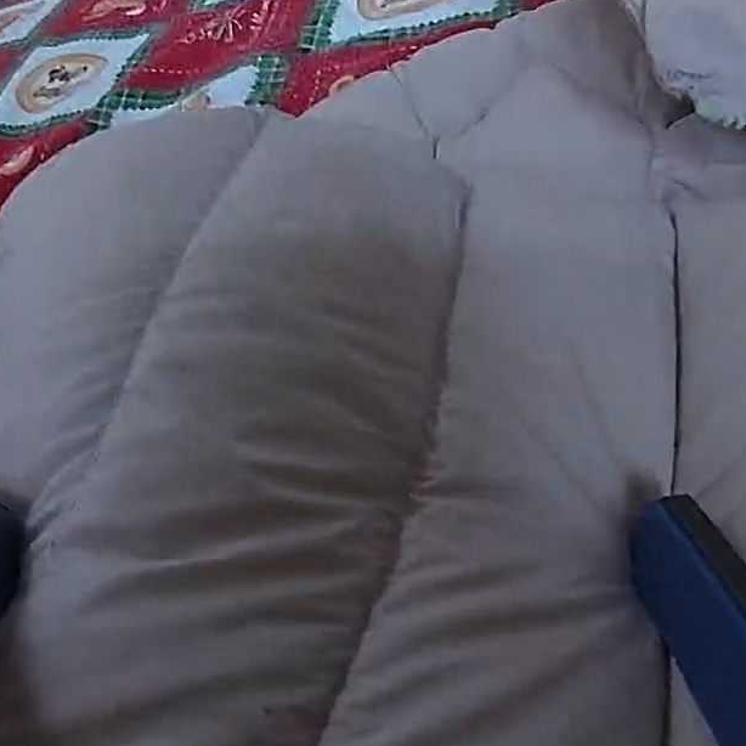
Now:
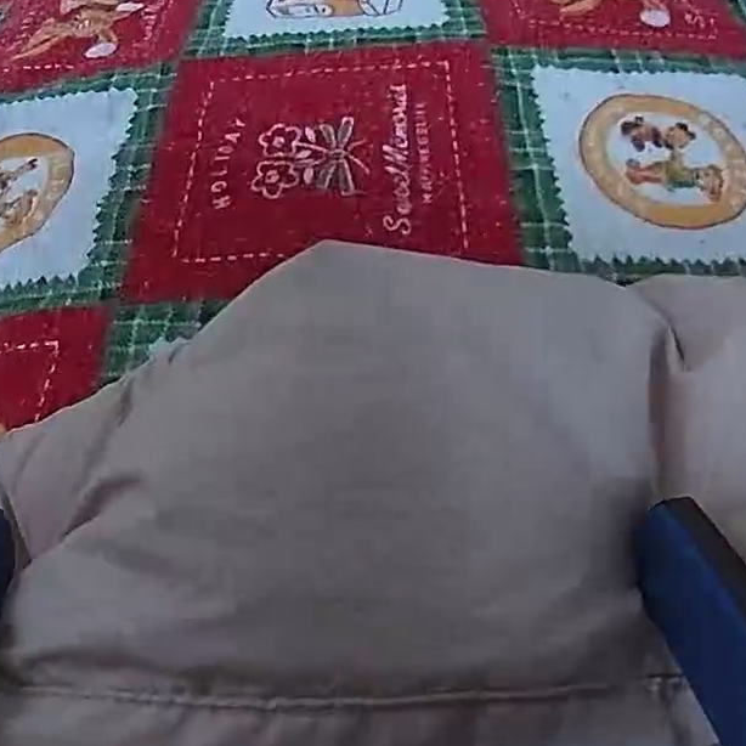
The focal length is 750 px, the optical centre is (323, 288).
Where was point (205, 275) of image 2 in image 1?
hidden
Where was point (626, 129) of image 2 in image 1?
out of view
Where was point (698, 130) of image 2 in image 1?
out of view
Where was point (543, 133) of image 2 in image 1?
out of view
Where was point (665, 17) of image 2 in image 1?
out of view
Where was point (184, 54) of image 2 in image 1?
out of view
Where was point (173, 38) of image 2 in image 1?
out of view
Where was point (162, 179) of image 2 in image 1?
out of view
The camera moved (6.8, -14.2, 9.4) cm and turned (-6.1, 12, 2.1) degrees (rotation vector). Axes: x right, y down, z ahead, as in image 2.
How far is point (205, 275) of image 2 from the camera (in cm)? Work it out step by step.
Match in image 1: hidden, so can't triangulate
Depth by eye ≈ 18.1 cm
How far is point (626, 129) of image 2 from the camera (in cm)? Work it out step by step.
Match in image 1: out of view, so can't triangulate
Depth by eye ≈ 19.5 cm
